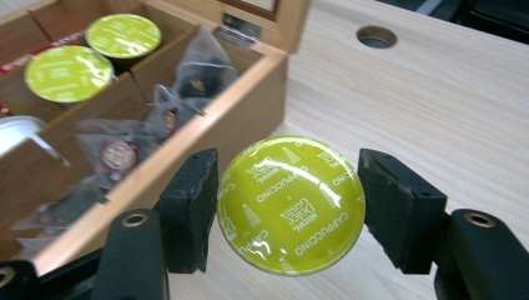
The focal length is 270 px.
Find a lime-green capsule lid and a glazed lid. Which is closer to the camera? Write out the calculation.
Lime-green capsule lid: at (291, 209), depth ≈ 8.2 cm
Glazed lid: at (69, 74), depth ≈ 19.4 cm
Compare the depths: 8.2 < 19.4
Closer: lime-green capsule lid
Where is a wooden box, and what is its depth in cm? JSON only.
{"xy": [245, 111], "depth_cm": 18.7}
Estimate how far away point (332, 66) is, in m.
0.304
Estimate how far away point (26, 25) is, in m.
0.237
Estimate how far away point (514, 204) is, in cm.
20.7
